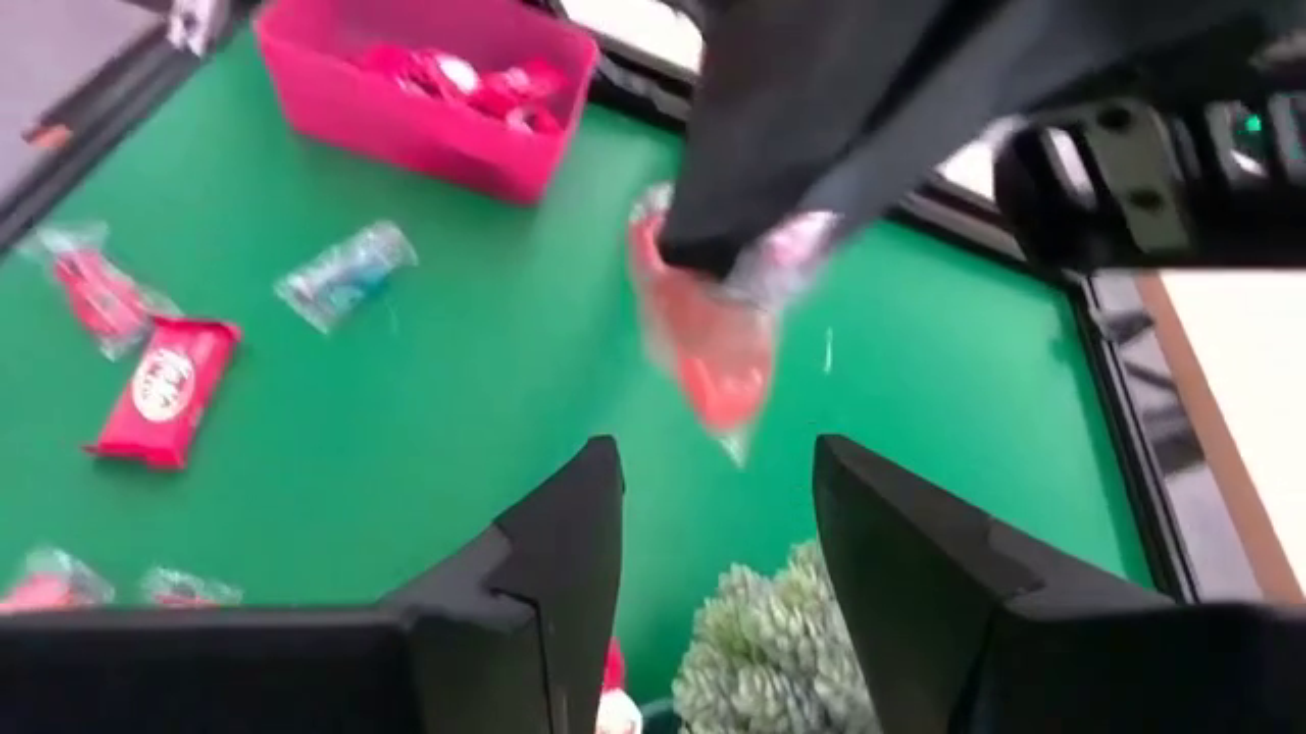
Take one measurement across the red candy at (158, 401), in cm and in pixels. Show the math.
Actual size ≈ 7.0 cm
Opposite edges: (134, 458), (193, 321)
Size in the image = √((193 − 134)² + (458 − 321)²) = 149 px
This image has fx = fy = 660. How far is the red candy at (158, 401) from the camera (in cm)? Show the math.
Depth = focal length × actual size ÷ size in the image = 660 × 7.0 ÷ 149 = 31.0 cm
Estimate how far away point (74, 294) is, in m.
0.313
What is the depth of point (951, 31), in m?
0.077
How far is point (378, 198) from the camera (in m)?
0.415
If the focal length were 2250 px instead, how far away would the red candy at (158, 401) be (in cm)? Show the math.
Depth = focal length × actual size ÷ size in the image = 2250 × 7.0 ÷ 149 = 105.7 cm
